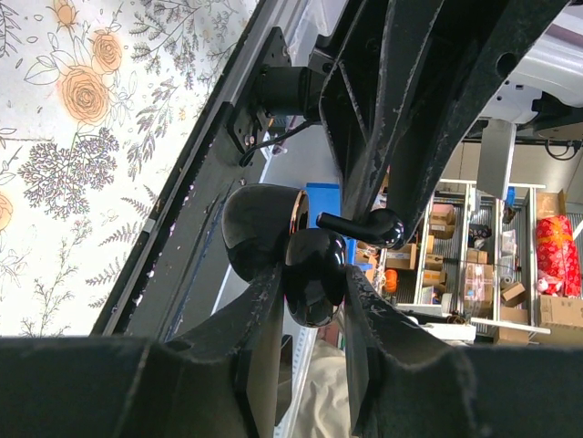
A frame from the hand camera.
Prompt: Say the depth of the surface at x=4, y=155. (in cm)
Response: Roughly 24.9 cm.

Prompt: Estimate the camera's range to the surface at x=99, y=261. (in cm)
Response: Close to 32.2 cm.

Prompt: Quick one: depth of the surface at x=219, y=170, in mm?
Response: About 468 mm.

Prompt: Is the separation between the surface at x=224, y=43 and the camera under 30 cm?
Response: no

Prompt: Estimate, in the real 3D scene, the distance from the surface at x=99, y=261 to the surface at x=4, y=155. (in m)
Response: It comes to 0.105 m.

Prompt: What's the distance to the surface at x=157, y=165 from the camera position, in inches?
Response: It's about 14.6 in away.

